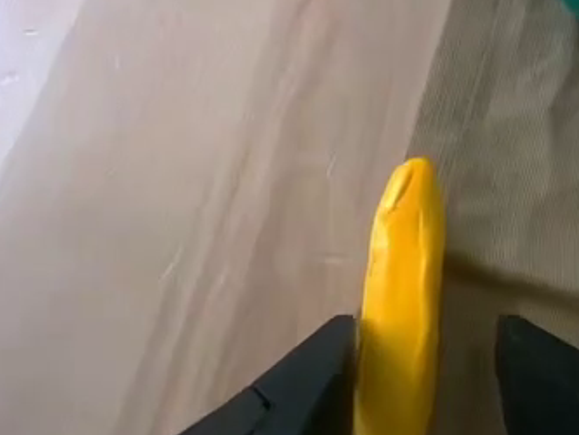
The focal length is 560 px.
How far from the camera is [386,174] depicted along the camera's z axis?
0.410ft

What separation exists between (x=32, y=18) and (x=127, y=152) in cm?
4.4

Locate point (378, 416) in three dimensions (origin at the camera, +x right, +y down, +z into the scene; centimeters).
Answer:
(1.6, 3.6, 9.8)

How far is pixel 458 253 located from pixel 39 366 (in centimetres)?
9.0

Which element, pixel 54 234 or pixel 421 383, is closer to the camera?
pixel 421 383

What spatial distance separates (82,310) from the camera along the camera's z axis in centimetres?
12.5

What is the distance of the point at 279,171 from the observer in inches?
5.08

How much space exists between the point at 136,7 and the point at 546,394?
0.127 meters

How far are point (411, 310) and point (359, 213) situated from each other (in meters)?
0.030

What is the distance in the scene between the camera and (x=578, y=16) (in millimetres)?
122

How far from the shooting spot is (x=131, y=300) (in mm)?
125

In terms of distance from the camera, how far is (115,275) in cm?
12.7

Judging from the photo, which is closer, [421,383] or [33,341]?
[421,383]

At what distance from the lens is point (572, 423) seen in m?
0.067

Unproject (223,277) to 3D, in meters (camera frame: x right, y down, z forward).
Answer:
(-0.013, 0.013, 0.123)

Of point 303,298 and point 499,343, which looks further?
point 303,298

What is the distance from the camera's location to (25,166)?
13.8cm

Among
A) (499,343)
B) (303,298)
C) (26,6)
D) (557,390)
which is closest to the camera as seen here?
(557,390)

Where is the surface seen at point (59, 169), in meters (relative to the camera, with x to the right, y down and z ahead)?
(-0.050, -0.010, 0.136)

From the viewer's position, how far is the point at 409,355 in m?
0.098

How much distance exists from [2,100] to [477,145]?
11.0 centimetres

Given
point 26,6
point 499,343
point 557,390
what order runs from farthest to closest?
point 26,6 > point 499,343 > point 557,390
